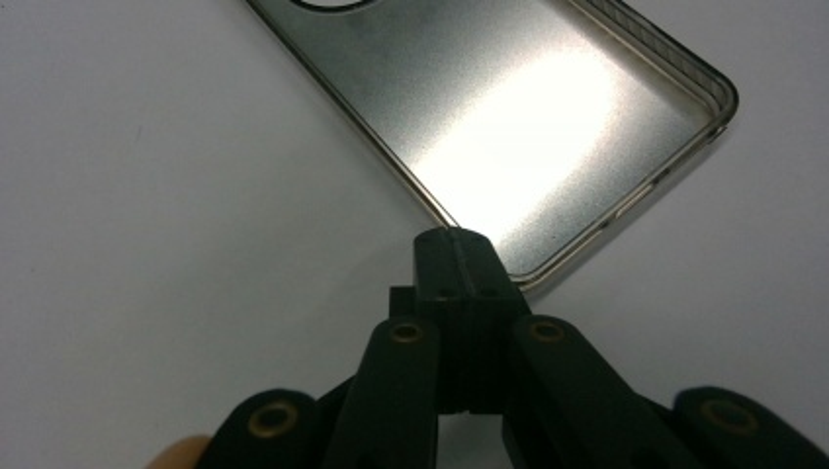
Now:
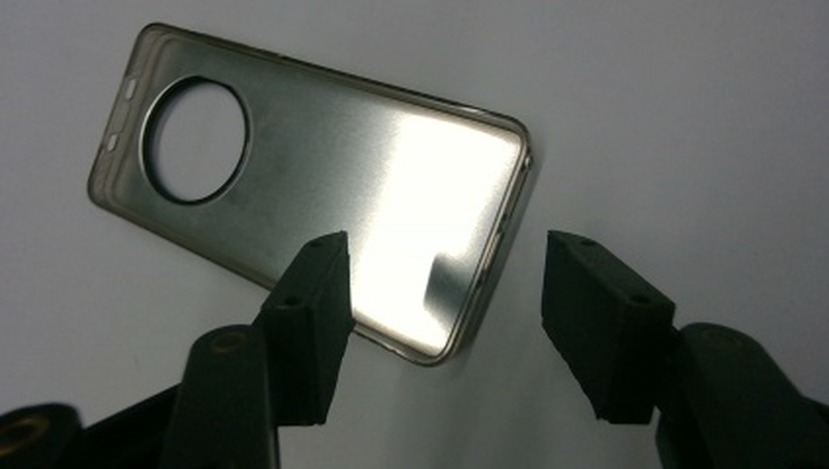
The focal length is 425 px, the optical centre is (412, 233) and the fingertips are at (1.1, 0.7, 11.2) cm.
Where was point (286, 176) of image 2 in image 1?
[427, 26]
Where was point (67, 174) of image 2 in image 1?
out of view
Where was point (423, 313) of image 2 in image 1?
[517, 228]
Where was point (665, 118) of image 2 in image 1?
out of view
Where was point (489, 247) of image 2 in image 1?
[634, 194]
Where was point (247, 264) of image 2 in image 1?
[337, 89]
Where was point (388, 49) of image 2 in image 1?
out of view
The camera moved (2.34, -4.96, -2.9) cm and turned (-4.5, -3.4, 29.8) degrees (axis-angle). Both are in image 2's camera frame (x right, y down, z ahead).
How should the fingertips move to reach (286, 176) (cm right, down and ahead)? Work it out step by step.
In image 1: (427, 26)
Lens distortion: small
With the camera's turn undone = (427, 26) rotated by (4.5, 3.4, -29.8) degrees = (335, 0)
Disparity in y = 0 - 176 = -176 px
Pixels from centre = 0 - 233 = -233 px
Depth = (focal length · move down - pixels from centre · move ahead) / disparity = (425 · (-4.96) - (-233) · (-2.9)) / (-176) = (-2108 - 675.7) / (-176) = -2783.7 / (-176) = 15.8 cm
Right of the camera = (x - centre x) · depth / focal length = (286 - 412) · 15.8 / 425 = -4.7 cm
Down from the camera = (y - centre y) · depth / focal length = (176 - 233) · 15.8 / 425 = -2.1 cm
Offset = (right, down, depth) - fingertips = (-4.7, -2.1, 15.8) - (1.1, 0.7, 11.2) = (-5.8, -2.8, 4.6) cm
Would closing now pinch that exact spot? no
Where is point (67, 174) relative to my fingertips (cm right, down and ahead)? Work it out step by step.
In image 1: out of view, so can't triangulate
Depth ≈ 20.0 cm
Right of the camera ≈ -16.5 cm
Down from the camera ≈ -2.8 cm
Offset = (right, down, depth) - fingertips = (-16.5, -2.8, 20.0) - (1.1, 0.7, 11.2) = (-17.6, -3.5, 8.8) cm
Would closing now pinch that exact spot? no
